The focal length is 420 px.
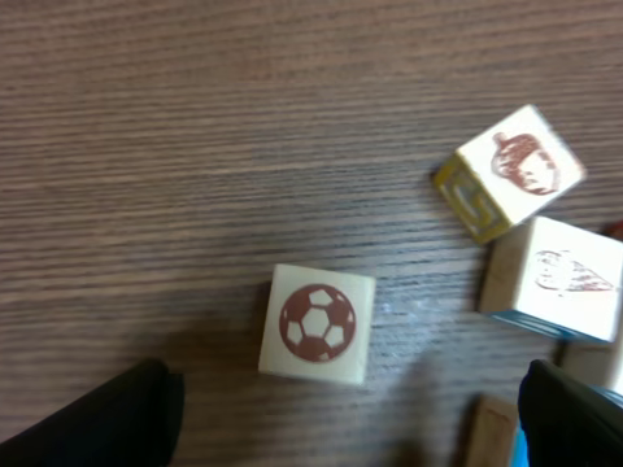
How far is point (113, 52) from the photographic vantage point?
17.4 cm

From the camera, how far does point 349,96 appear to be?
16.7 centimetres

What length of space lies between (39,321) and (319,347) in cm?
10.3

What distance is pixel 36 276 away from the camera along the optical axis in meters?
0.15

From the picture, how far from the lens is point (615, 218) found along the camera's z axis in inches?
6.00

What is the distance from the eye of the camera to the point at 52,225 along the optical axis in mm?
159

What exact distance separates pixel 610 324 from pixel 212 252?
5.10 inches

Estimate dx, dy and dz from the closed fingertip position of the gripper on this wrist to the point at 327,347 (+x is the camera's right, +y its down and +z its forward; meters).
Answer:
(0.000, -0.003, 0.020)

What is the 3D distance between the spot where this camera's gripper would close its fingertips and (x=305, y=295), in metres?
0.03

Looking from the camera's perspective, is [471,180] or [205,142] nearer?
[471,180]

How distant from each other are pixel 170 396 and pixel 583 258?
12.0cm

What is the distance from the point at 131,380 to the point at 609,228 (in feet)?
0.54

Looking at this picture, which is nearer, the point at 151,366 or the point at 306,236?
the point at 151,366

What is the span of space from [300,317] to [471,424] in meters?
0.07

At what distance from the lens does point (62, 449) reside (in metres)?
0.07

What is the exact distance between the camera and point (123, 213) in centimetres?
15.9

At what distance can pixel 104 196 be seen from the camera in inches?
6.34

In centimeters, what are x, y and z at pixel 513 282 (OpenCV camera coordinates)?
(6.0, 1.5, 12.2)

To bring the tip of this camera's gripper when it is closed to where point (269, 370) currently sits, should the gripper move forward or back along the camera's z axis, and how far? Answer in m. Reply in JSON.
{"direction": "forward", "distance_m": 0.020}

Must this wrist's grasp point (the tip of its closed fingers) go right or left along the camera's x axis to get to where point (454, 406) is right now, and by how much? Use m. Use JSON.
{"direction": "right", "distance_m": 0.044}

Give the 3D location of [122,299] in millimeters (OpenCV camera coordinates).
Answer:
(-66, 23, 152)

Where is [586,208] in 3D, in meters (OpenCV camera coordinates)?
(0.105, -0.010, 0.154)

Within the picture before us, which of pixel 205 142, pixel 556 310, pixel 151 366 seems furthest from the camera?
pixel 205 142

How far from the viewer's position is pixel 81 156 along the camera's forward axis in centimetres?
16.5

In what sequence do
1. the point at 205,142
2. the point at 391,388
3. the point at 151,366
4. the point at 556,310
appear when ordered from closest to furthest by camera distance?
1. the point at 151,366
2. the point at 556,310
3. the point at 391,388
4. the point at 205,142

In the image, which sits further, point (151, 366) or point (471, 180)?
point (471, 180)

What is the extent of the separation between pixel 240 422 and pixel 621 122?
18.4 centimetres
